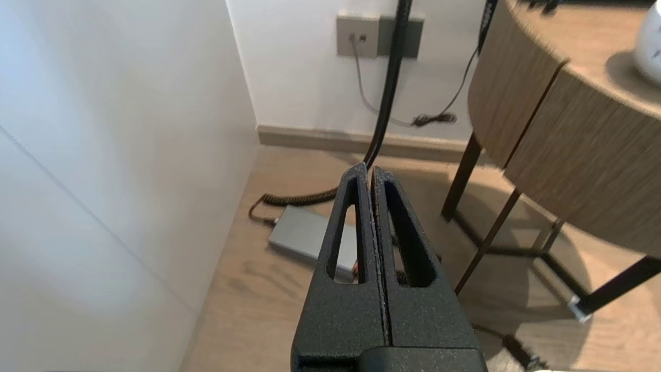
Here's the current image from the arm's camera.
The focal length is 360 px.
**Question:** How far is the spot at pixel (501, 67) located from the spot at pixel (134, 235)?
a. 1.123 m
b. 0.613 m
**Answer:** b

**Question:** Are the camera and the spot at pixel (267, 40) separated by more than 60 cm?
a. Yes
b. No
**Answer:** a

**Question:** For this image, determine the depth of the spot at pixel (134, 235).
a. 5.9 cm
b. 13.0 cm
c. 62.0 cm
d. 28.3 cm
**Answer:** c

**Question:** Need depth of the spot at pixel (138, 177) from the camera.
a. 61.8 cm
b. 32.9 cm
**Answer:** a

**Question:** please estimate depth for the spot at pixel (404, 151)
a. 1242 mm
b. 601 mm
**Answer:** a

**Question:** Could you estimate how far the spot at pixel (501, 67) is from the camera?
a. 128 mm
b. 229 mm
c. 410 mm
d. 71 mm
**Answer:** c

